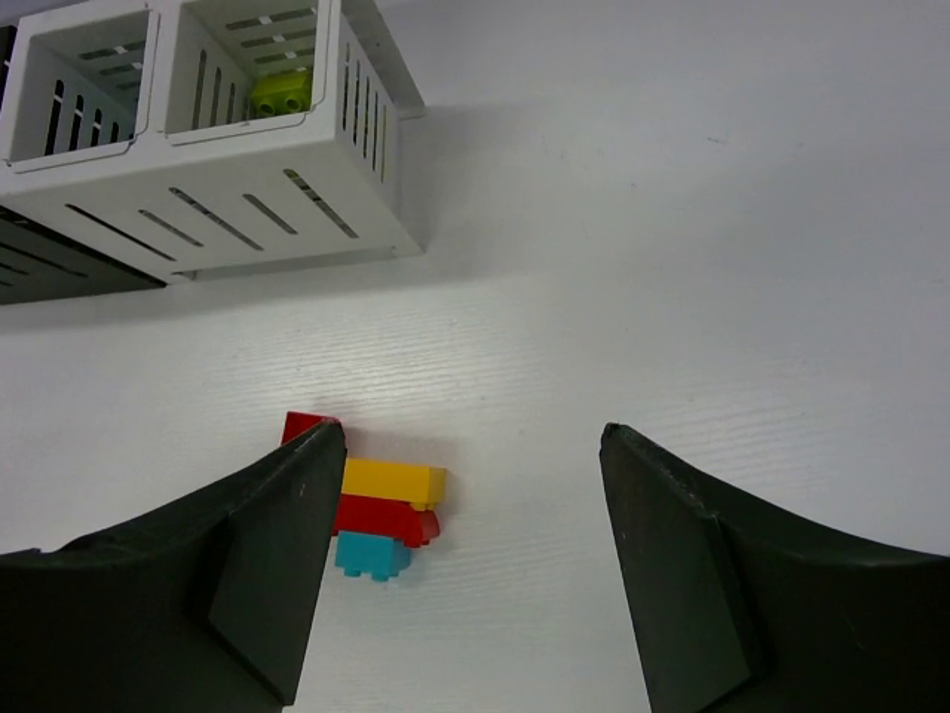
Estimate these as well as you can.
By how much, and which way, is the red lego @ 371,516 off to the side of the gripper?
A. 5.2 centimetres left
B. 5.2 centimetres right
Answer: A. 5.2 centimetres left
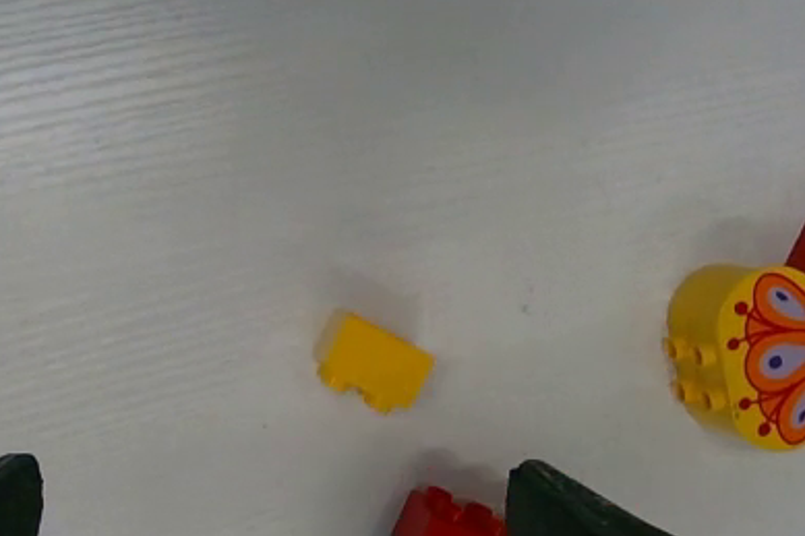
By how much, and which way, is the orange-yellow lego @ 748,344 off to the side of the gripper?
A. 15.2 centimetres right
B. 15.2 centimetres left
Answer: A. 15.2 centimetres right
